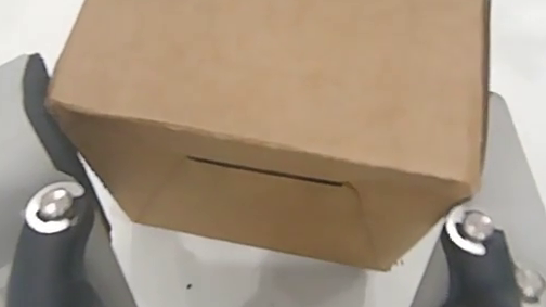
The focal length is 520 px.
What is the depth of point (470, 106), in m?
0.090
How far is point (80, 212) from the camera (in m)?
0.084
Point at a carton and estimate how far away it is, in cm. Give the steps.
Position in the image: (285, 36)
Endpoints: (78, 15), (488, 88)
Size in the image = sqrt((488 - 78)^2 + (88 - 15)^2) = 416 px
Physical size: about 7.6 cm
Distance = focal length * physical size / size in the image = 520 * 7.6 / 416 = 9.5 cm
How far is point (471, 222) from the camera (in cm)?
8.6
